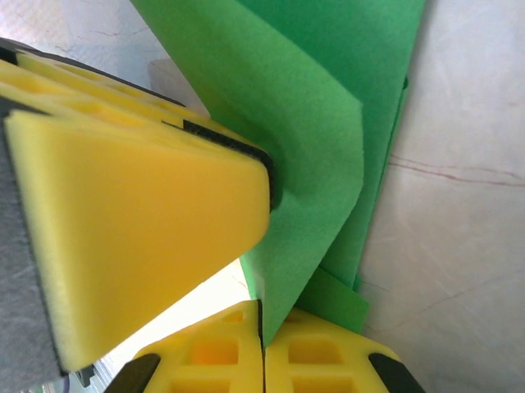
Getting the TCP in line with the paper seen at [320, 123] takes 1.0 cm to the right and 5.9 cm up.
